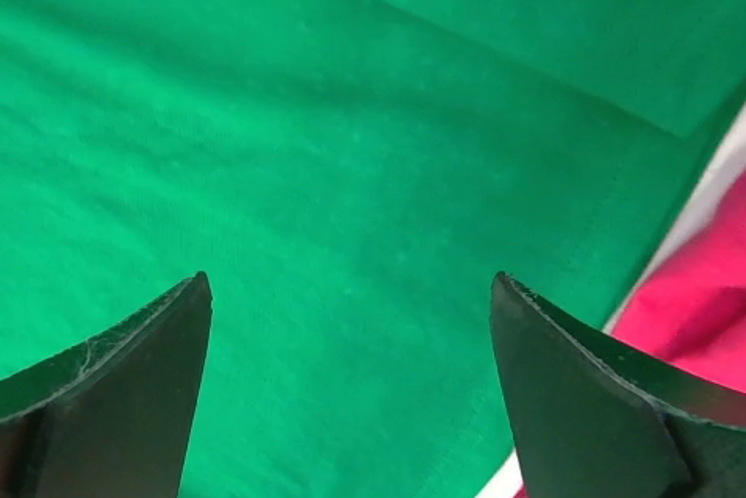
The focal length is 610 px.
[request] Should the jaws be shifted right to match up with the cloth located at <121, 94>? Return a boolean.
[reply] False
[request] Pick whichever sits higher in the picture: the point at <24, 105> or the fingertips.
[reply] The point at <24, 105>.
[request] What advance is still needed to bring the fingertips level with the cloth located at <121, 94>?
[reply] Approximately 0.102 m.
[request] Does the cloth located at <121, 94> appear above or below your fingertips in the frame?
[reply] Above.
